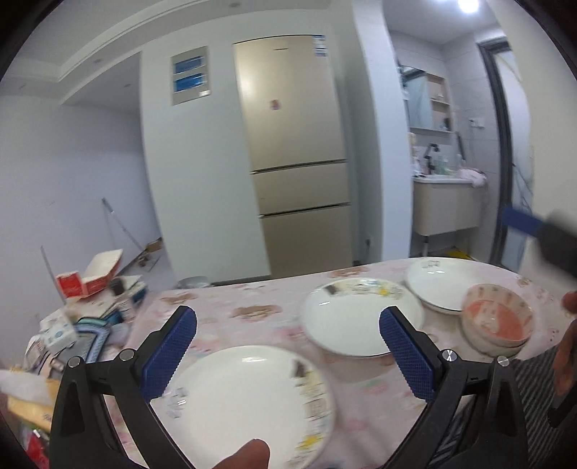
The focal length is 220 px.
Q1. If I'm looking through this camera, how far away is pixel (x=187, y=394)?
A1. 9 inches from the camera.

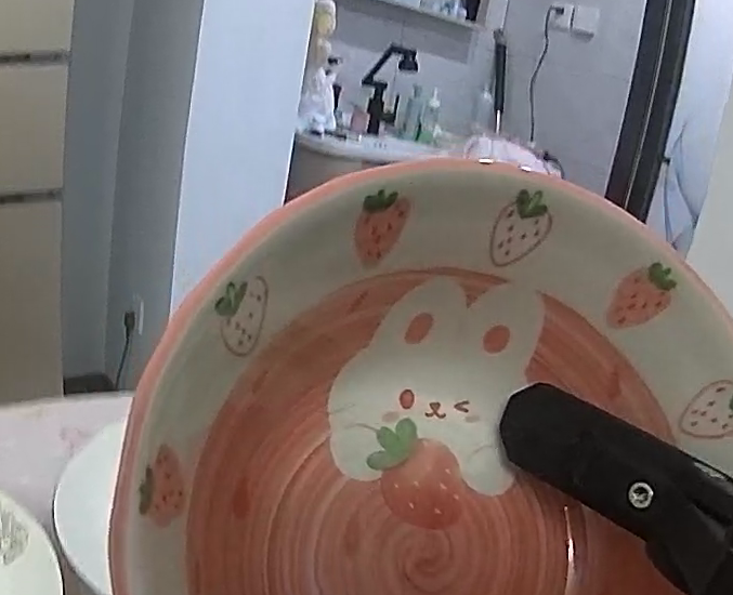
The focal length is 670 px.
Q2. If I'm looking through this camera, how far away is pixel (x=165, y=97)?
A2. 53 inches from the camera.

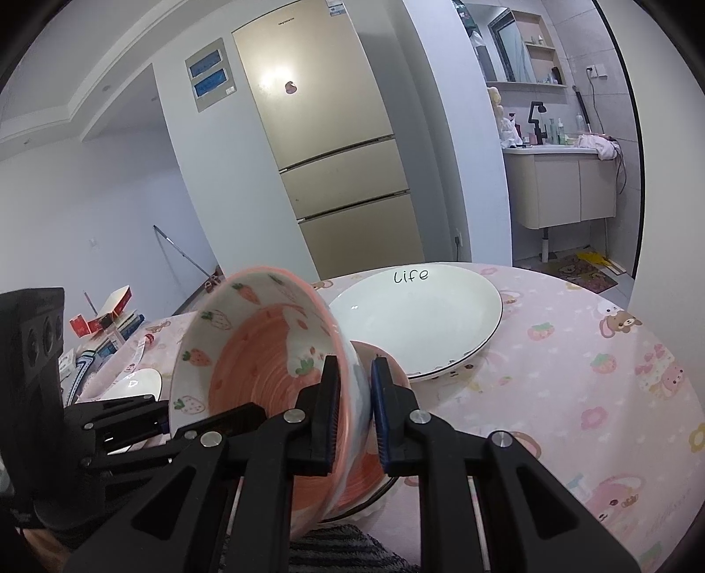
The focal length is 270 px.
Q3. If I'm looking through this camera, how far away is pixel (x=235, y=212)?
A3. 67 inches from the camera.

